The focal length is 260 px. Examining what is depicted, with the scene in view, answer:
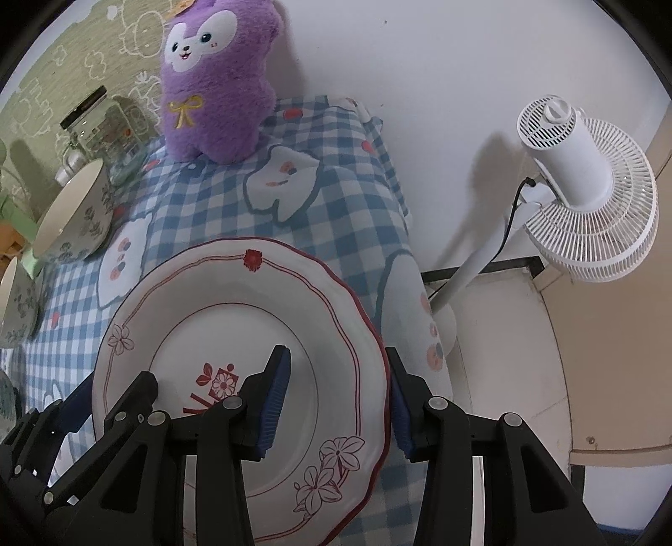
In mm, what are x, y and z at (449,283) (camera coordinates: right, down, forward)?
(273, -12, 571)

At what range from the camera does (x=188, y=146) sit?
206 millimetres

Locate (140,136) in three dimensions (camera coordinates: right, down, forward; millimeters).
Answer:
(-277, -217, 242)

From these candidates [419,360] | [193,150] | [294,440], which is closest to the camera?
[294,440]

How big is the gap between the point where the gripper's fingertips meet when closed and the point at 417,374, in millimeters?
48

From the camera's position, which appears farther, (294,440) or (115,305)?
(115,305)

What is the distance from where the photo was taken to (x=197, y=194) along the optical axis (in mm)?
206

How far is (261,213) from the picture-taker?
190 mm

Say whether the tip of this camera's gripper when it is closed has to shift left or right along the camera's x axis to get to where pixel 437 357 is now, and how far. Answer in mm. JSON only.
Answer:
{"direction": "right", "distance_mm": 59}

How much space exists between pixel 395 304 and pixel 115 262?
0.837 ft

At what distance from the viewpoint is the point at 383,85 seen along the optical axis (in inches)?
10.72

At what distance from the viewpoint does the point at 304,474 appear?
0.093 metres

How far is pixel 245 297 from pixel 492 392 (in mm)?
972

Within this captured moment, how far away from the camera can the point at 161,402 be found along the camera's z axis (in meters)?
0.122

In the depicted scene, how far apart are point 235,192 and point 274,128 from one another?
0.341 feet

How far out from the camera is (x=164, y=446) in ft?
0.173

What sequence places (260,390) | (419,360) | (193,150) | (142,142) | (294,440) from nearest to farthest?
(260,390)
(294,440)
(419,360)
(193,150)
(142,142)

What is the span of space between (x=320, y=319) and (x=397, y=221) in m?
0.100

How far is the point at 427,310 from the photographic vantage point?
0.153 m

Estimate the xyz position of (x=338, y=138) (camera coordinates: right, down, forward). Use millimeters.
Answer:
(5, -147, 225)

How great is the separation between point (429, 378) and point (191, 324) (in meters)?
0.145

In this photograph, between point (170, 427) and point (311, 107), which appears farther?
point (311, 107)

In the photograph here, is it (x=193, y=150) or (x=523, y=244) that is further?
(x=523, y=244)

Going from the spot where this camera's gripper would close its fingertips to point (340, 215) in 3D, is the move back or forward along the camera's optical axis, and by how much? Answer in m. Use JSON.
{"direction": "forward", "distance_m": 0.048}

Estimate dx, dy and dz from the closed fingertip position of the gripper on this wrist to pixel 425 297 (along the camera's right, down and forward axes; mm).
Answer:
(57, -31, 28)

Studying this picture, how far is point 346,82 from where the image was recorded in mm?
265

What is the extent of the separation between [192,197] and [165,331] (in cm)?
13.4
